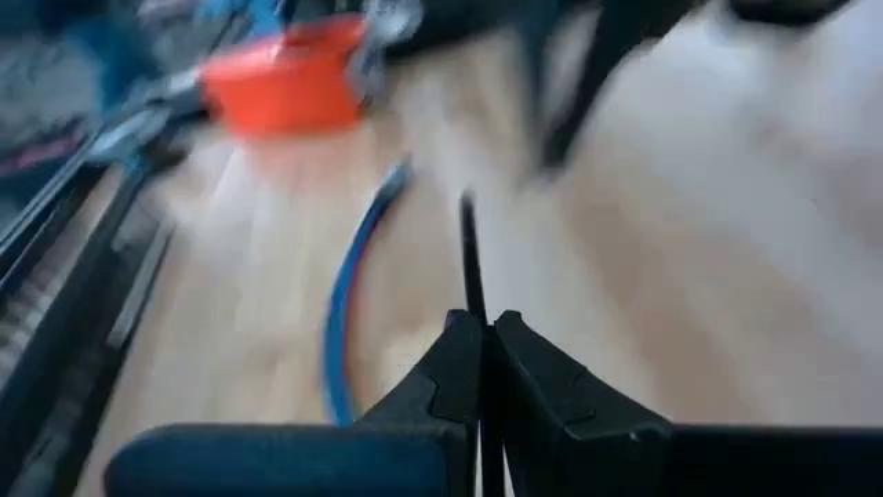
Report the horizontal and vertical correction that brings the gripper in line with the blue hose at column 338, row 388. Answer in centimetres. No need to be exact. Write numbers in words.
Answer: left by six centimetres; down by seven centimetres
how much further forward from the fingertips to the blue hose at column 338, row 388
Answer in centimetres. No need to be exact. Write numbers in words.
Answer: seven centimetres
